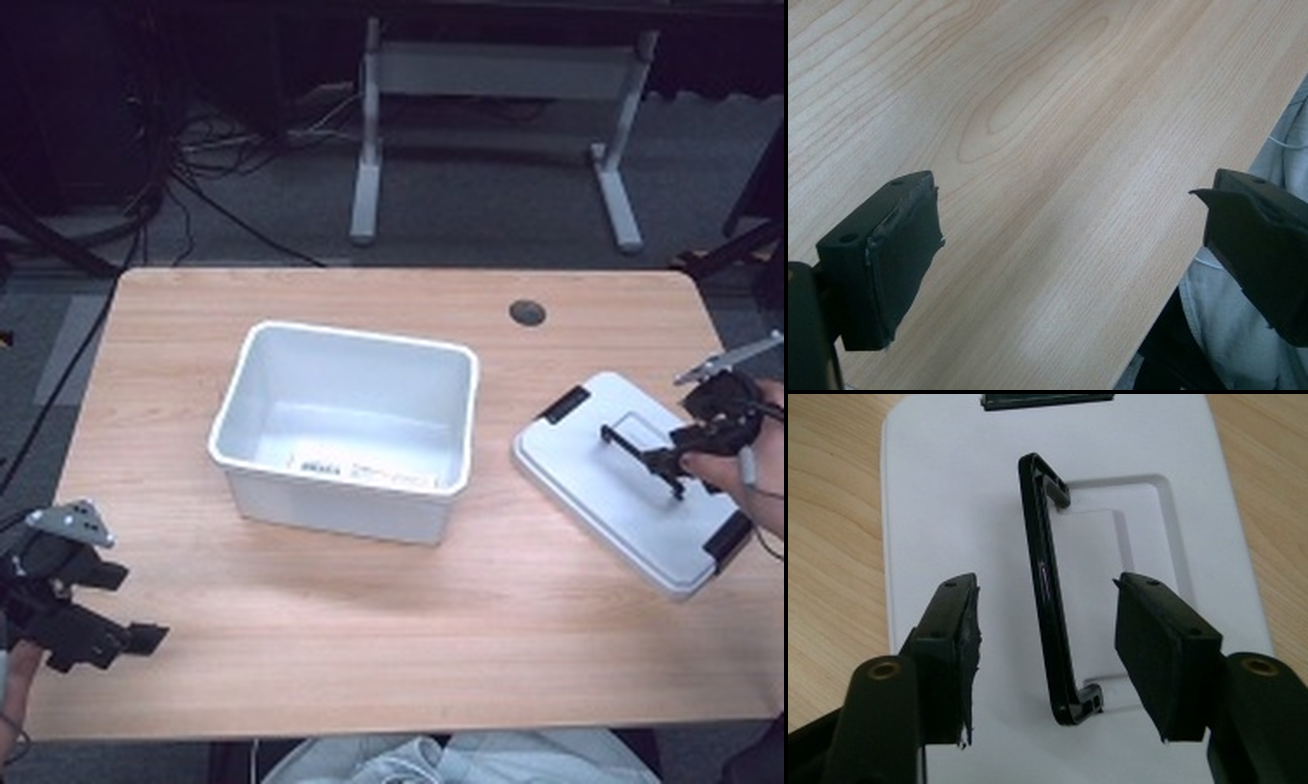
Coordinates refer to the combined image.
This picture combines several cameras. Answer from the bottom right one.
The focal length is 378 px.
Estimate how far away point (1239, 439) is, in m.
0.223
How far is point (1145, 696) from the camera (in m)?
0.086
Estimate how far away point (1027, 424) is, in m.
0.190
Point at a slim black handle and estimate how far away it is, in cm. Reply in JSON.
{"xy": [1047, 594], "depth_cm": 13.5}
